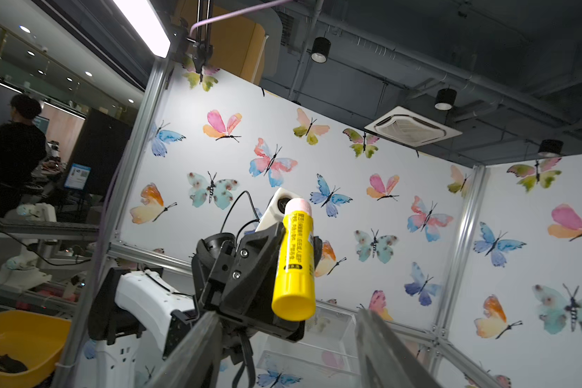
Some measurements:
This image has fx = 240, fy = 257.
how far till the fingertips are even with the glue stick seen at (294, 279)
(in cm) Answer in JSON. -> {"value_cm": 3.7}
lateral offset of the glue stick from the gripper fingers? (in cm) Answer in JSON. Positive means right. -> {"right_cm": 0.5}
